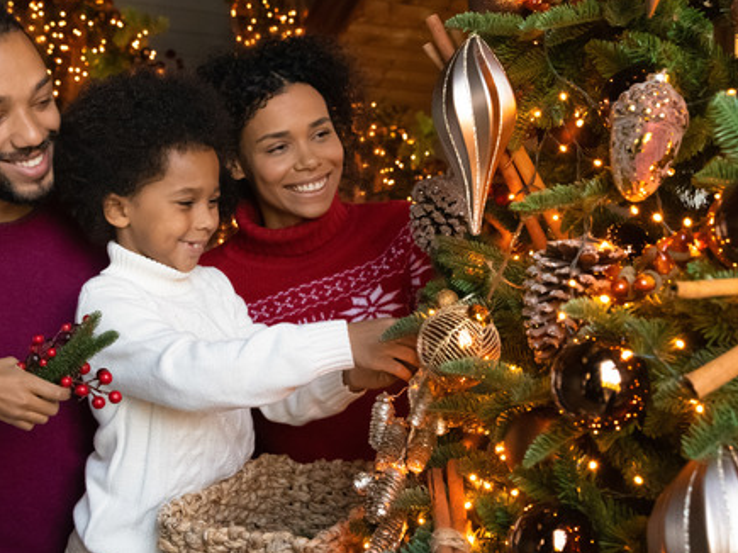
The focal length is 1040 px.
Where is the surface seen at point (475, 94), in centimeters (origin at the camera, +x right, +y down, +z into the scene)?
(10, -17, 100)

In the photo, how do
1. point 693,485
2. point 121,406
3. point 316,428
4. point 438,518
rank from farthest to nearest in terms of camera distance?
point 316,428, point 121,406, point 438,518, point 693,485

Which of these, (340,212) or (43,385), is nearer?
(43,385)

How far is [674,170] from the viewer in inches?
41.7

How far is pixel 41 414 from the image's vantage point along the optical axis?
1.27 m

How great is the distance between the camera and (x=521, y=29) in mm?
1020

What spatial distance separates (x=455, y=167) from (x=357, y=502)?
66 centimetres

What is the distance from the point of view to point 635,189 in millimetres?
928

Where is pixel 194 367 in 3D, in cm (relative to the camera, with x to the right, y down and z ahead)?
(-23, 12, 133)

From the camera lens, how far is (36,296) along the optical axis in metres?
1.67

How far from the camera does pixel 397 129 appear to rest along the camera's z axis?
460cm

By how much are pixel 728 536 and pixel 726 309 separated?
20cm

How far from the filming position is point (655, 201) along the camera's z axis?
1061mm

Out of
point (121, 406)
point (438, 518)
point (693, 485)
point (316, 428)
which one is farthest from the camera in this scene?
point (316, 428)

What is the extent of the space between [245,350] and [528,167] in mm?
432

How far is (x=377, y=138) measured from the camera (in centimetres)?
454

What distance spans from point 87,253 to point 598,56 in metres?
1.02

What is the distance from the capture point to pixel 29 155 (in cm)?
162

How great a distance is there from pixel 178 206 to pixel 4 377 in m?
0.43

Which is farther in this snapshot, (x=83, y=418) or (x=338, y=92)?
(x=338, y=92)

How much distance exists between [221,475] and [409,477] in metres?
0.37

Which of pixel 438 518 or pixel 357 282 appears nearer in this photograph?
pixel 438 518

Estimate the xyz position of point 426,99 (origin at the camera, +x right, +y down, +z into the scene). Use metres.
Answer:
(0.29, -0.90, 5.29)
